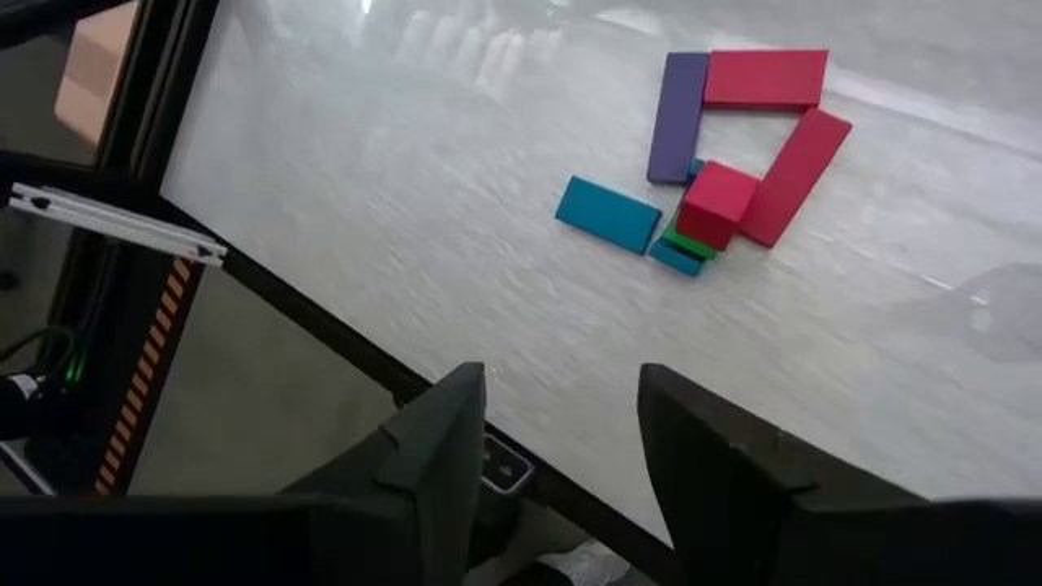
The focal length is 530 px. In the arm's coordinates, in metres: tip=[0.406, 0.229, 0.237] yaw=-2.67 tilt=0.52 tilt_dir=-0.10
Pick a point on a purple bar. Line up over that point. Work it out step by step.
Purple bar: pixel (679, 119)
Going straight down, the gripper lands at: (709, 295)
Offset right in the image ≈ -0.018 m
Offset up in the image ≈ 0.103 m
Image right, in the arm's axes = (cos(yaw), sin(yaw)) = (cos(-2.67), sin(-2.67)) = (-0.891, -0.454)
Image up, in the arm's axes = (-sin(yaw), cos(yaw)) = (0.454, -0.891)
Move = offset right · image right + offset up · image up = -0.018 · (-0.891, -0.454) + 0.103 · (0.454, -0.891) = (0.063, -0.084) m
Goal = tip + move = (0.406, 0.229) + (0.063, -0.084) = (0.469, 0.145) m
Length of the move = √(0.063² + (-0.084)²) = 0.105 m
Lined up before moving (within 0.02 m)? 0.105 ≥ 0.02, so no
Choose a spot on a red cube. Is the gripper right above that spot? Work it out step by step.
Red cube: pixel (715, 202)
Going straight down, the gripper lands at: (709, 295)
Offset right in the image ≈ 0.007 m
Offset up in the image ≈ 0.051 m
Image right, in the arm's axes = (cos(yaw), sin(yaw)) = (cos(-2.67), sin(-2.67)) = (-0.891, -0.454)
Image up, in the arm's axes = (-sin(yaw), cos(yaw)) = (0.454, -0.891)
Move = offset right · image right + offset up · image up = 0.007 · (-0.891, -0.454) + 0.051 · (0.454, -0.891) = (0.017, -0.049) m
Goal = tip + move = (0.406, 0.229) + (0.017, -0.049) = (0.423, 0.180) m
Length of the move = √(0.017² + (-0.049)²) = 0.052 m
Lined up (within 0.02 m)? 0.052 ≥ 0.02, so no
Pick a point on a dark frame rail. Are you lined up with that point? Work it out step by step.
Dark frame rail: pixel (326, 326)
Going straight down, the gripper lands at: (709, 295)
Offset right in the image ≈ -0.295 m
Offset up in the image ≈ -0.036 m
Image right, in the arm's axes = (cos(yaw), sin(yaw)) = (cos(-2.67), sin(-2.67)) = (-0.891, -0.454)
Image up, in the arm's axes = (-sin(yaw), cos(yaw)) = (0.454, -0.891)
Move = offset right · image right + offset up · image up = -0.295 · (-0.891, -0.454) + (-0.036) · (0.454, -0.891) = (0.247, 0.166) m
Goal = tip + move = (0.406, 0.229) + (0.247, 0.166) = (0.653, 0.395) m
Length of the move = √(0.247² + 0.166²) = 0.298 m
Lined up (within 0.02 m)? 0.298 ≥ 0.02, so no
